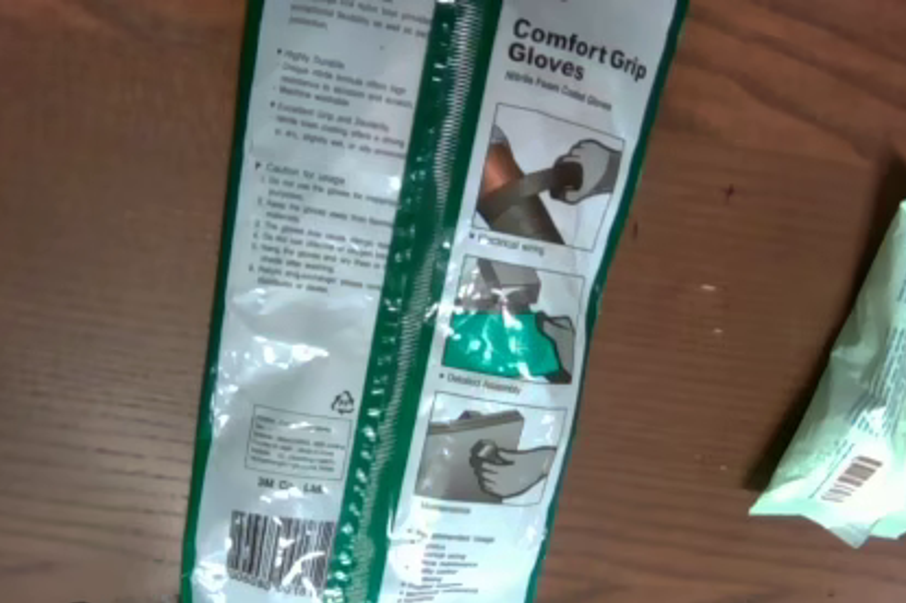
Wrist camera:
Could you tell me the width of the barcode near 278,545?
A) 10 millimeters
B) 36 millimeters
C) 19 millimeters
Answer: B) 36 millimeters
Estimate depth: the barcode near 278,545.
A) 78 millimeters
B) 459 millimeters
C) 140 millimeters
D) 254 millimeters
Answer: D) 254 millimeters
